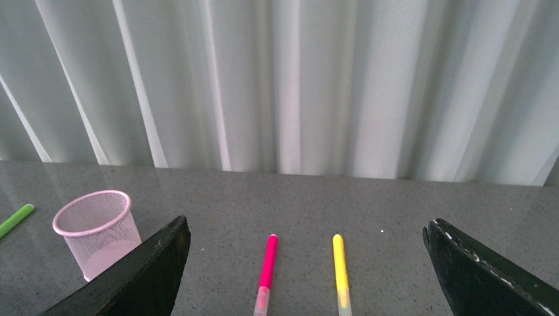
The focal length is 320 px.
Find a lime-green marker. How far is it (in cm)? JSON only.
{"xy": [10, 223], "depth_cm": 50.8}
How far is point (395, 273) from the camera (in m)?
0.41
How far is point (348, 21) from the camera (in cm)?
50.3
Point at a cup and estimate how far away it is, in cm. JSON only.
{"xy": [93, 212], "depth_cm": 40.3}
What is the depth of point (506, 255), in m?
0.43
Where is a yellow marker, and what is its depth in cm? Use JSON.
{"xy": [342, 286], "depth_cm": 38.5}
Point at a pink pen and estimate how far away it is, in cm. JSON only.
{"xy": [272, 250], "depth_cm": 44.2}
